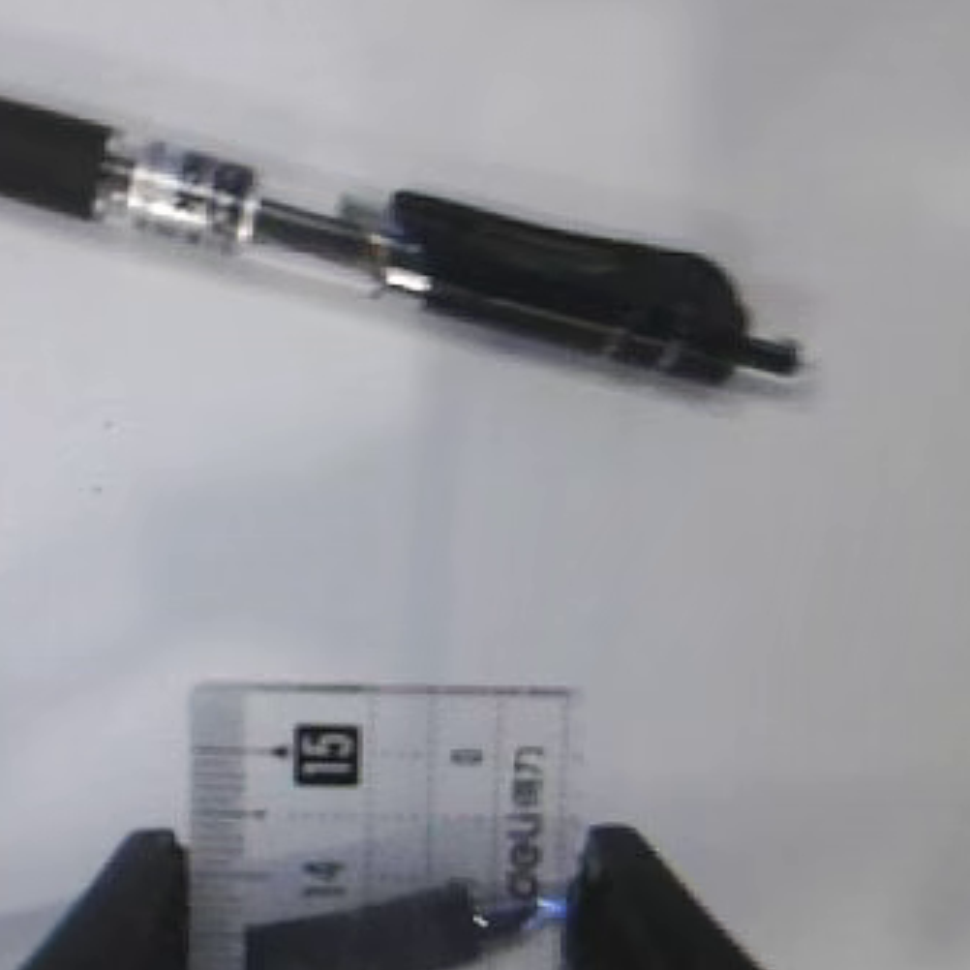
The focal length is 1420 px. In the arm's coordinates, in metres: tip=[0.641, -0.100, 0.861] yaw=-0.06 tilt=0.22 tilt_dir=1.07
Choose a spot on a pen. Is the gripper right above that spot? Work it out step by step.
Pen: at (654, 309)
Spot straight below the gripper: (309, 635)
Offset right in the image ≈ 0.044 m
Offset up in the image ≈ 0.044 m
Image right, in the arm's axes = (cos(yaw), sin(yaw)) = (cos(-0.06), sin(-0.06)) = (0.998, -0.060)
Image up, in the arm's axes = (-sin(yaw), cos(yaw)) = (0.060, 0.998)
Move = offset right × image right + offset up × image up = 0.044 × (0.998, -0.060) + 0.044 × (0.060, 0.998) = (0.047, 0.041) m
Goal = tip + move = (0.641, -0.100) + (0.047, 0.041) = (0.688, -0.059) m
Distance to move = √(0.047² + 0.041²) = 0.062 m
Lined up (within 0.02 m)? 0.062 ≥ 0.02, so no
